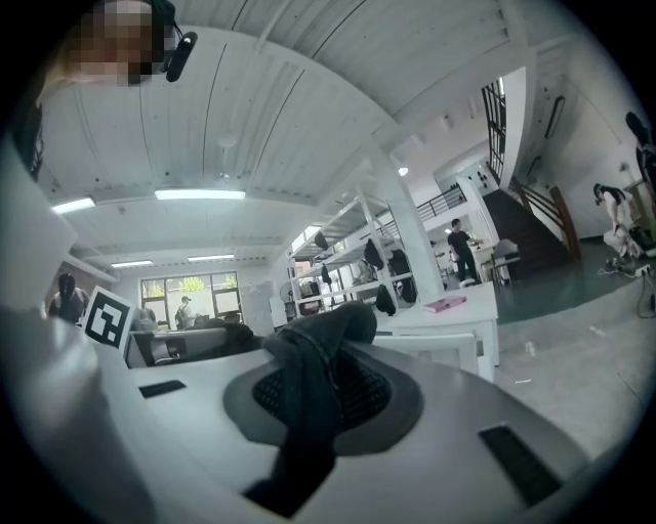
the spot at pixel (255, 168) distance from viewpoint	1.80m
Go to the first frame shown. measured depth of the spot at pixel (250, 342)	0.21m
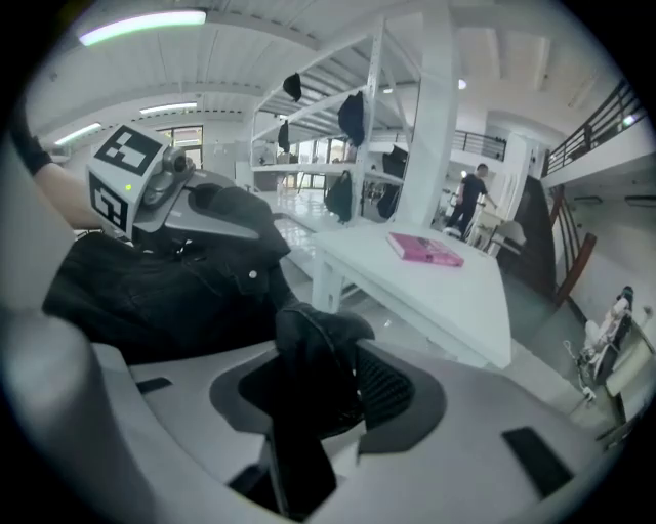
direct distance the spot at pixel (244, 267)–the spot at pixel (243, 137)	5.34m
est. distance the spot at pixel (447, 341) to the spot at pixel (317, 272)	0.43m
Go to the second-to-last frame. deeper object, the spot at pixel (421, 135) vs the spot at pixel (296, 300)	The spot at pixel (421, 135)
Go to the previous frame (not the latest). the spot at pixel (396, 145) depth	1.64m
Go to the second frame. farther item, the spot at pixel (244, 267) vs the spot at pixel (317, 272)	The spot at pixel (317, 272)
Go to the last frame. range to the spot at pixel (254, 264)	0.16m
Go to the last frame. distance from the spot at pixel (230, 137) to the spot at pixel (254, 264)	5.33m
